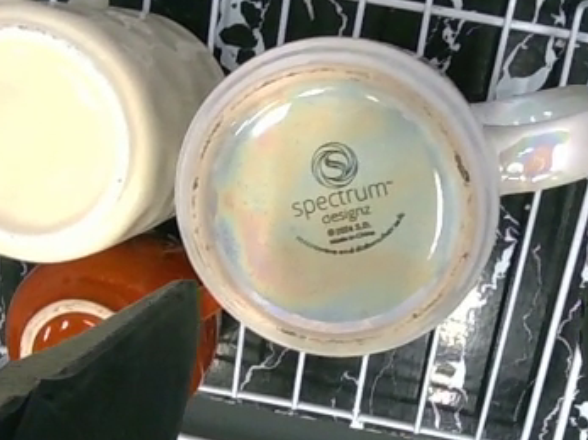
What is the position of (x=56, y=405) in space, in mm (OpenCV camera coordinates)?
(-31, 25, 94)

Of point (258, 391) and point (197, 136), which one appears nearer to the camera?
point (197, 136)

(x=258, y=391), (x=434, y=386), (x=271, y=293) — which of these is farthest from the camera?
(x=258, y=391)

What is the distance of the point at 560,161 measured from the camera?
17.6 cm

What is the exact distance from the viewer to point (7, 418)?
3.29 inches

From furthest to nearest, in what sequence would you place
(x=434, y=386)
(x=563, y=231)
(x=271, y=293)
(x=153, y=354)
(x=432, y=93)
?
(x=434, y=386), (x=563, y=231), (x=271, y=293), (x=432, y=93), (x=153, y=354)

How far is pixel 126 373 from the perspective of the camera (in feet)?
0.376

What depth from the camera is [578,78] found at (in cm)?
27.7

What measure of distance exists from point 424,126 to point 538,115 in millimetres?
44

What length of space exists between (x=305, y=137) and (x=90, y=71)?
3.06 inches

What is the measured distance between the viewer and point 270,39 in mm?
305

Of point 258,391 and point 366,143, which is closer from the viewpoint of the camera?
point 366,143

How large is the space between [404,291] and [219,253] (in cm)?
5.0

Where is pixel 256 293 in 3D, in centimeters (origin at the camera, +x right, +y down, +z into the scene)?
(-0.9, 2.0, 18.1)

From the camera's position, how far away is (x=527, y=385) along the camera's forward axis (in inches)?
12.20

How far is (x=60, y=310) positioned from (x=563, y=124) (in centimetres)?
19.2

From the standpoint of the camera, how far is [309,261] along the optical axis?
0.178 meters

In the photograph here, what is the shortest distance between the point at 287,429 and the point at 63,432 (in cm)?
26.3

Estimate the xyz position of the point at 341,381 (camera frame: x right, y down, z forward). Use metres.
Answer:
(0.024, 0.081, 0.332)

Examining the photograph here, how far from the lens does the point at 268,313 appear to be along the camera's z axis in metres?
0.181

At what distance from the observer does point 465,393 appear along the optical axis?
1.044ft

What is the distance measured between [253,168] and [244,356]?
0.186m

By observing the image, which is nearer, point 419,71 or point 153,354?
point 153,354
